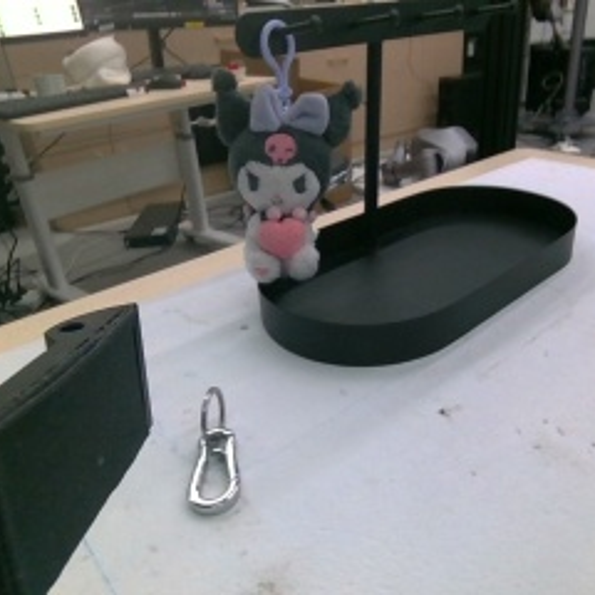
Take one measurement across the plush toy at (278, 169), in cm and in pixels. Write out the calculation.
True size ≈ 12.1 cm
Edges: (267, 282), (285, 99)
Size in pixels = √((285 - 267)² + (282 - 99)²) = 184 px
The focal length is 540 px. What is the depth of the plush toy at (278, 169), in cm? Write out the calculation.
Distance from the camera = focal length × true size / size in pixels = 540 × 12.1 / 184 = 35.5 cm
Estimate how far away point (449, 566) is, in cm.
21.1
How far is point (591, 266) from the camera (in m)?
0.434
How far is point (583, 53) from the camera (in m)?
3.601
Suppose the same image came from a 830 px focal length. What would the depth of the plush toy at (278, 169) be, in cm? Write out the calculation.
Distance from the camera = focal length × true size / size in pixels = 830 × 12.1 / 184 = 54.6 cm
